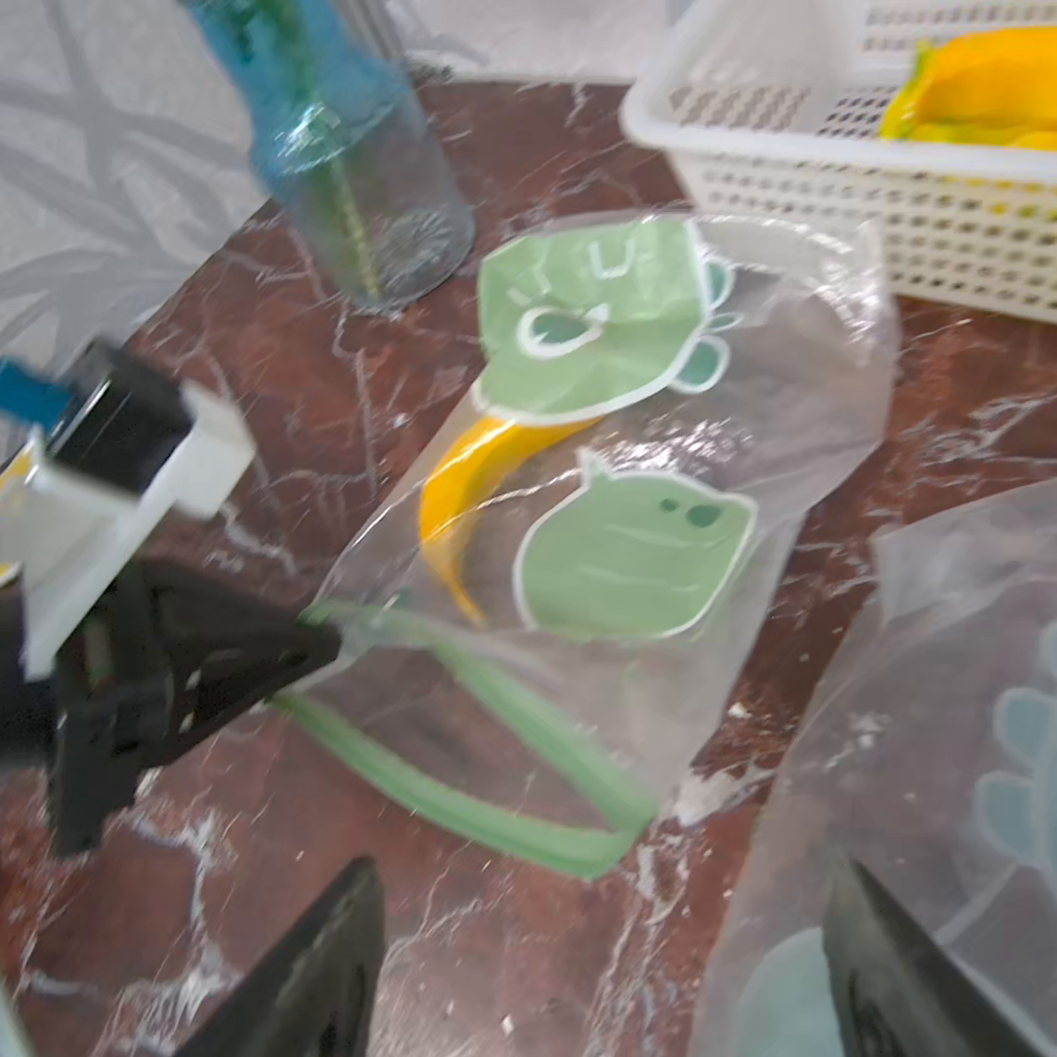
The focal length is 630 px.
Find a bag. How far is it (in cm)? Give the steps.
Pixel: (640, 398)
Opposite edges: (446, 825), (748, 218)
Size in the image = sqrt((748 - 446)**2 + (825 - 218)**2) = 678 px
True size ~ 30.4 cm
Depth = focal length * true size / size in the image = 630 * 30.4 / 678 = 28.2 cm
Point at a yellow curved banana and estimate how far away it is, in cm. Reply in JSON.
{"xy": [499, 444], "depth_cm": 31.7}
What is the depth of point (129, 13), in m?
0.559
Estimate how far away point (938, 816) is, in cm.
23.0
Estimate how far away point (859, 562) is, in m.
0.287
